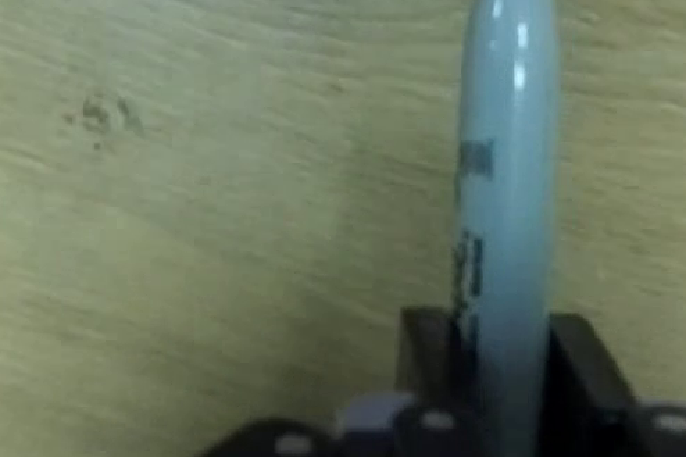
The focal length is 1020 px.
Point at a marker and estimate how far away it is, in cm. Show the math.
Location: (508, 129)
Endpoints: (457, 228), (551, 232)
Apparent size = sqrt((551 - 457)^2 + (232 - 228)^2) = 94 px
True size: about 1.4 cm
Distance = focal length * true size / apparent size = 1020 * 1.4 / 94 = 15.2 cm
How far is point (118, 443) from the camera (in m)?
0.331
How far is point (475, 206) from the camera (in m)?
0.156
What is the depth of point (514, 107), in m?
0.153
